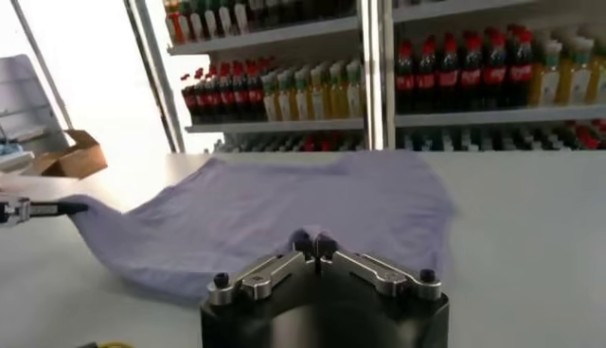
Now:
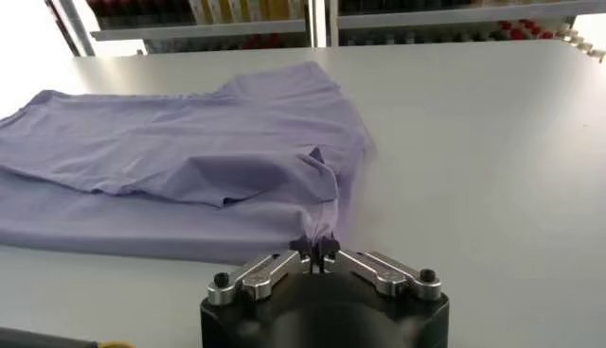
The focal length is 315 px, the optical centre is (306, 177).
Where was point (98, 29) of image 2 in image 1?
[190, 125]
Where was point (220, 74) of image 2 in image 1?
[286, 175]
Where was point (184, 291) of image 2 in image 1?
out of view
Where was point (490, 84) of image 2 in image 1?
[546, 198]
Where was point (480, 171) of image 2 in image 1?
[535, 297]
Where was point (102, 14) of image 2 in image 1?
[196, 113]
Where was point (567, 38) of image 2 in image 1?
out of view
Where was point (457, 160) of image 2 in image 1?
[510, 281]
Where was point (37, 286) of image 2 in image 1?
out of view
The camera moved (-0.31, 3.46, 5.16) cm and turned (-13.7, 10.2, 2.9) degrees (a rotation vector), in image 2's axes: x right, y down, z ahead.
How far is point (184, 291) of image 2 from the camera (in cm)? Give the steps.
In image 1: out of view, so can't triangulate
Depth: about 24.4 cm
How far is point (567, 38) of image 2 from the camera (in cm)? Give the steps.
In image 1: out of view, so can't triangulate
Depth: about 114.3 cm
